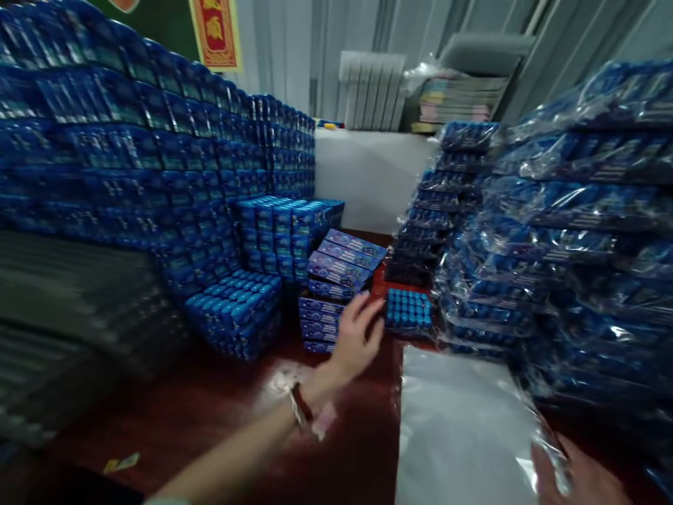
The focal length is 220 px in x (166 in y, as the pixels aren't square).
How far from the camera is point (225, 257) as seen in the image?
49.7cm

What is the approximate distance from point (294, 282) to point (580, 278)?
52.9 cm

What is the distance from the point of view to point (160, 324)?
1.446 feet

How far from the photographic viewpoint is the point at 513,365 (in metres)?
0.48

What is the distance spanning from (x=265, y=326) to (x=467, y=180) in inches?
29.27

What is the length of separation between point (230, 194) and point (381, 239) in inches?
23.68

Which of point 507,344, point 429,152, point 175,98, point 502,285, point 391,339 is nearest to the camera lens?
point 175,98

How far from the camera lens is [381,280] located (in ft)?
2.79

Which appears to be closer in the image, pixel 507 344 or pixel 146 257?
pixel 146 257

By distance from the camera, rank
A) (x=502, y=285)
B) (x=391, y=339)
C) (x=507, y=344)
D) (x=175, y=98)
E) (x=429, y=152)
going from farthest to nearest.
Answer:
(x=429, y=152), (x=391, y=339), (x=507, y=344), (x=502, y=285), (x=175, y=98)

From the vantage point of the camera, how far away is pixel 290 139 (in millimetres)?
622

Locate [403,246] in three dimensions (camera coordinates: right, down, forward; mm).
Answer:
(239, -27, 788)

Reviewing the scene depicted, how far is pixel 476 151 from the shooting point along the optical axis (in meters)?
0.57

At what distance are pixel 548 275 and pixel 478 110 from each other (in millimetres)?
647

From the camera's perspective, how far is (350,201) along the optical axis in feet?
2.85

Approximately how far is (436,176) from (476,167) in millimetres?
101

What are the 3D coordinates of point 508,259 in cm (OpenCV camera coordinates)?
(29.6, 1.6, 38.0)

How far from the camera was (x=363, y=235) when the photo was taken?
929 mm

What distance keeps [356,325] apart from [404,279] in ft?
1.89

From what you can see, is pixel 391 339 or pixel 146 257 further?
pixel 391 339

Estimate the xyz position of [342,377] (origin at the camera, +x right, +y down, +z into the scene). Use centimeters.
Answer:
(0.8, 22.4, 29.9)

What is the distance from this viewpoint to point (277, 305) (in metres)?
0.54
